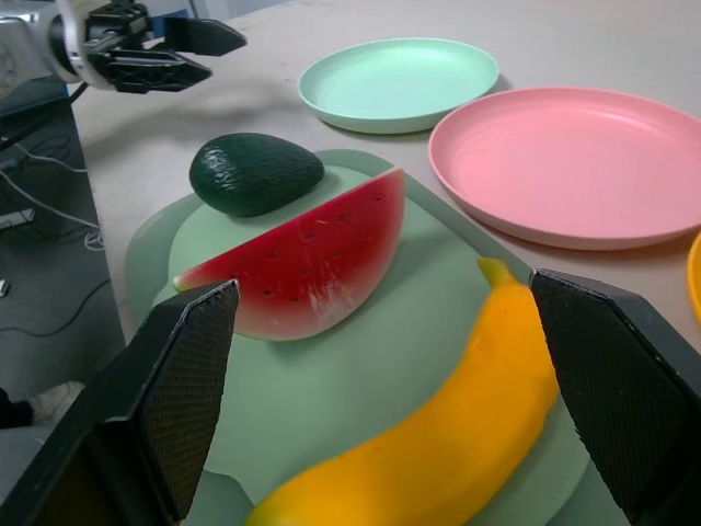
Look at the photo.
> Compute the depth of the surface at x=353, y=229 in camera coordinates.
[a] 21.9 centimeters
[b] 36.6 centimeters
a
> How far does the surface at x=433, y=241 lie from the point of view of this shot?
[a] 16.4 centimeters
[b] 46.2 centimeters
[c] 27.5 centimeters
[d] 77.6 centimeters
c
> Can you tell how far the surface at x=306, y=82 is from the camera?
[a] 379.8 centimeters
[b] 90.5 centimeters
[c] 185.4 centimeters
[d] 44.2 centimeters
d
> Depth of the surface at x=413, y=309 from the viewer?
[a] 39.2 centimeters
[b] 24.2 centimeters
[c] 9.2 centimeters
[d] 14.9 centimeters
b
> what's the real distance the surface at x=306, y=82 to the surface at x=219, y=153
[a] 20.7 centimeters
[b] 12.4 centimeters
a
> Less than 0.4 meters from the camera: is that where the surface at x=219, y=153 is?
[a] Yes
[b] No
a
